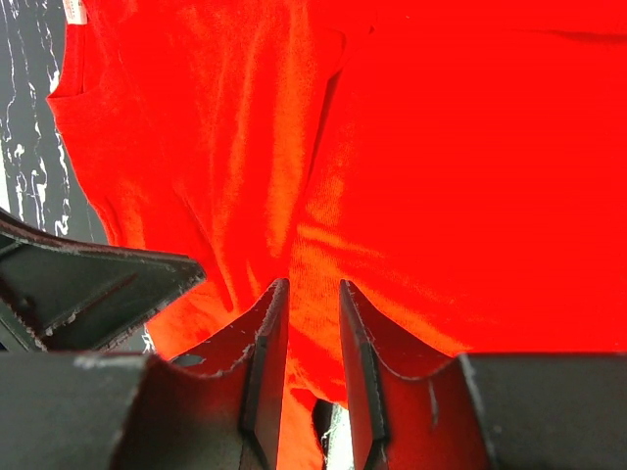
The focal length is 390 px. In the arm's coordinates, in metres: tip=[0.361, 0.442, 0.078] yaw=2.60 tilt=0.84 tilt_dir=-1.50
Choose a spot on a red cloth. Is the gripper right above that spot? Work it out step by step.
Red cloth: pixel (458, 188)
Where the gripper would land: (374, 256)
Gap right in the picture ≈ 0.039 m
Gap up in the picture ≈ 0.036 m
Picture right, in the arm's axes = (cos(yaw), sin(yaw)) = (cos(2.60), sin(2.60)) = (-0.857, 0.516)
Picture up, in the arm's axes = (-sin(yaw), cos(yaw)) = (-0.516, -0.857)
Move = gap right × picture right + gap up × picture up = 0.039 × (-0.857, 0.516) + 0.036 × (-0.516, -0.857) = (-0.052, -0.011) m
New position = tip + move = (0.361, 0.442) + (-0.052, -0.011) = (0.309, 0.431) m
Distance to move = √((-0.052)² + (-0.011)²) = 0.053 m
Lined up (within 0.02 m)? 0.053 ≥ 0.02, so no
